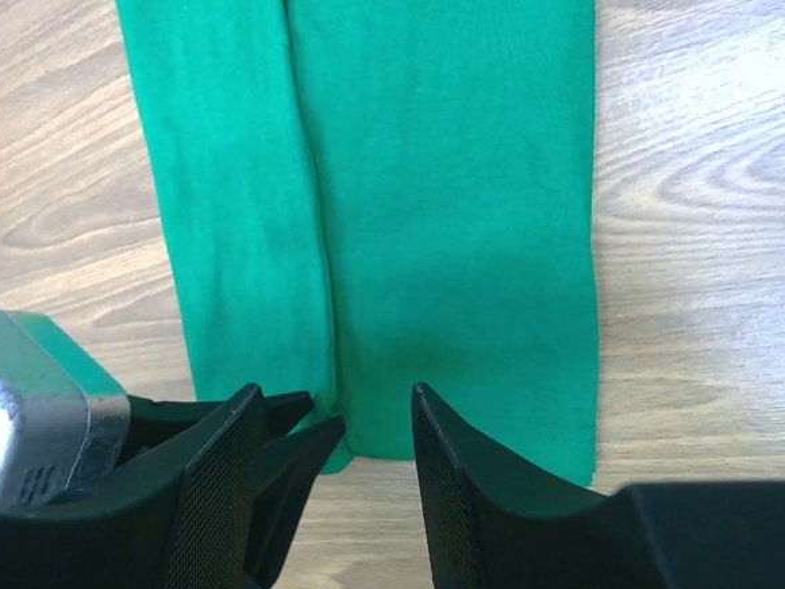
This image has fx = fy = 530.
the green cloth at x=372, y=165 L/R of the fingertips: right
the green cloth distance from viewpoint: 23 centimeters
